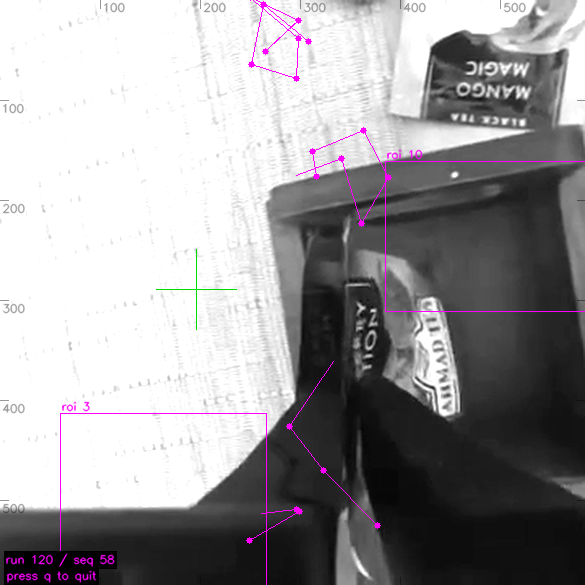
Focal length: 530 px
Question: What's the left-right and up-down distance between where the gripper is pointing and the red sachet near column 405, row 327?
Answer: right: 15mm / up: 8mm

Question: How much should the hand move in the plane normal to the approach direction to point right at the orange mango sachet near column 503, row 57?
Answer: right: 56mm / up: 70mm

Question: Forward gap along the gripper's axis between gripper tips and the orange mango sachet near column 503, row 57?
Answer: 86mm

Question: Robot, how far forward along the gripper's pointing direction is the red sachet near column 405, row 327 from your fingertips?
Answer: 15mm

